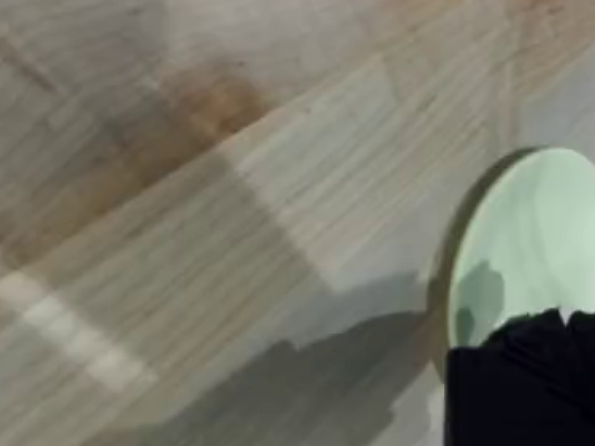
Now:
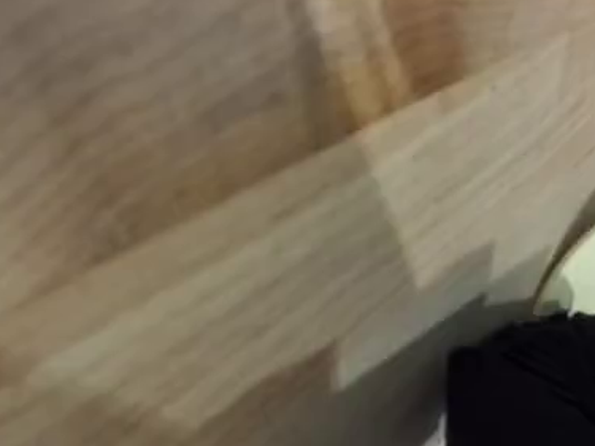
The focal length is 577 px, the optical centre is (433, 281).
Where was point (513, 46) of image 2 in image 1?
[314, 78]
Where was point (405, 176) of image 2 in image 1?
[242, 190]
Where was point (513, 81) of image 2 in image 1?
[329, 102]
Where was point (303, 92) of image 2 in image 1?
[118, 153]
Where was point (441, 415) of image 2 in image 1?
[393, 378]
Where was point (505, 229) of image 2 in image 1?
[389, 214]
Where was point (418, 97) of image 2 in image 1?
[227, 134]
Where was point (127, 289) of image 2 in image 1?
[29, 292]
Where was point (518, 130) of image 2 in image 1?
[358, 136]
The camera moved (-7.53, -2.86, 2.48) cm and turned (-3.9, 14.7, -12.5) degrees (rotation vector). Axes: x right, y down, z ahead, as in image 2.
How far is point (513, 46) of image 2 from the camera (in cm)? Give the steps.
In image 1: (314, 78)
Lens distortion: small
With the camera's turn undone = (314, 78) rotated by (3.9, -14.7, 12.5) degrees = (201, -27)
Disparity in x = 201 - 513 = -312 px
Pixels from centre = 201 - 433 = -232 px
Depth = (focal length * move right - pixels from centre * move ahead) / disparity = (577 * (-7.53) - (-232) * 2.48) / (-312) = (-4344.81 - (-575.36)) / (-312) = -3769.45 / (-312) = 12.1 cm
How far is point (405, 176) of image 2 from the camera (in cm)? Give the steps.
In image 1: (242, 190)
Lens distortion: small
With the camera's turn undone = (242, 190) rotated by (3.9, -14.7, 12.5) degrees = (88, 72)
Disparity in x = 88 - 405 = -317 px
Pixels from centre = 88 - 433 = -345 px
Depth = (focal length * move right - pixels from centre * move ahead) / disparity = (577 * (-7.53) - (-345) * 2.48) / (-317) = (-4344.81 - (-855.6)) / (-317) = -3489.21 / (-317) = 11.0 cm
